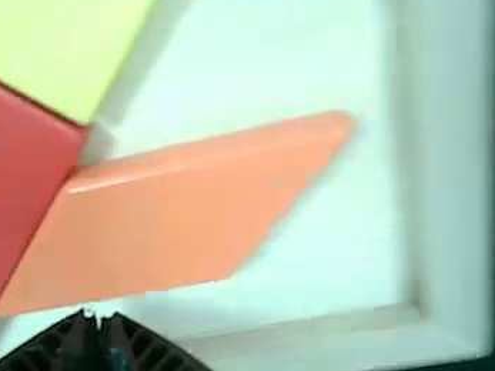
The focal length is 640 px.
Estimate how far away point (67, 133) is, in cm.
11.6
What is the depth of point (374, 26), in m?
0.104
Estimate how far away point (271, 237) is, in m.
0.127
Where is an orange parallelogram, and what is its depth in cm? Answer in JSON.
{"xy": [174, 214], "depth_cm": 12.5}
